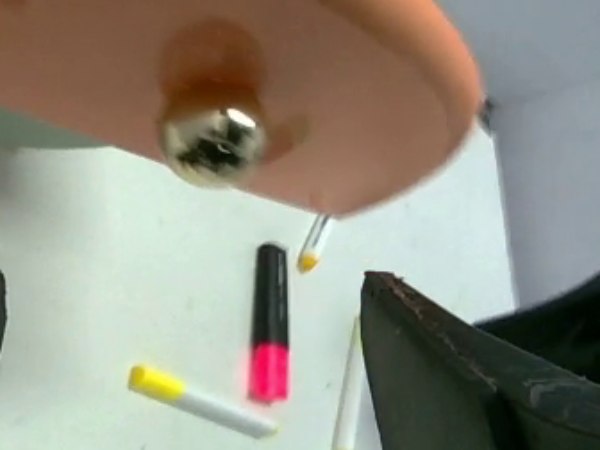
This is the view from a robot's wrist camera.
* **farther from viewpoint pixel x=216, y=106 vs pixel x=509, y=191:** pixel x=509, y=191
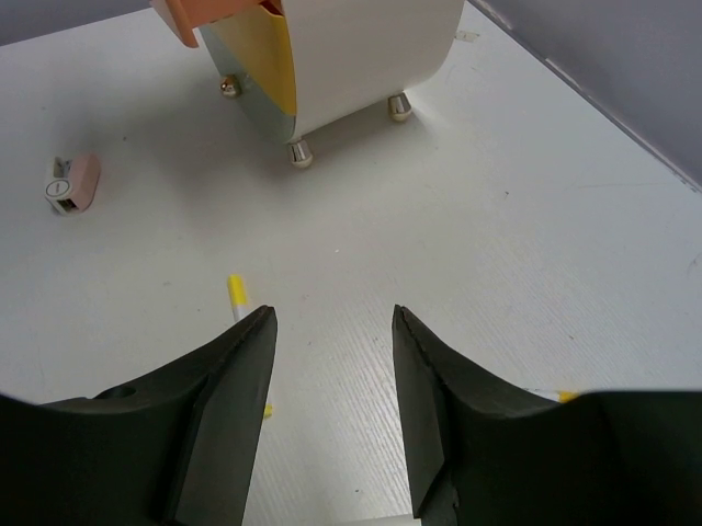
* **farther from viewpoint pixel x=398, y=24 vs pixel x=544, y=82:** pixel x=544, y=82
